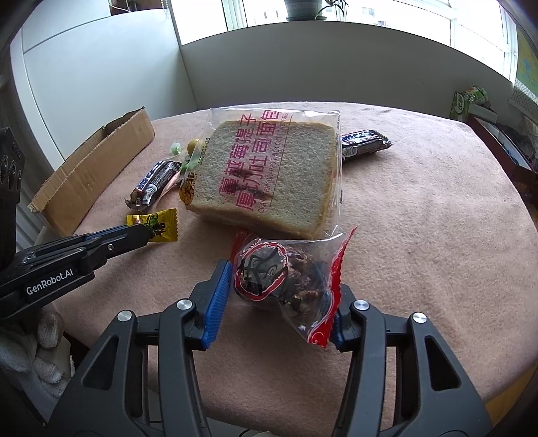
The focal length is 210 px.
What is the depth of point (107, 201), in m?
0.214
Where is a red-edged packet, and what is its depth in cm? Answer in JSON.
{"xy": [294, 276], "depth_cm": 8.7}
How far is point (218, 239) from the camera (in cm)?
15.3
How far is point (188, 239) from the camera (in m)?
0.155
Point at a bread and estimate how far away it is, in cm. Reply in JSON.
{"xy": [288, 198], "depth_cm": 12.3}
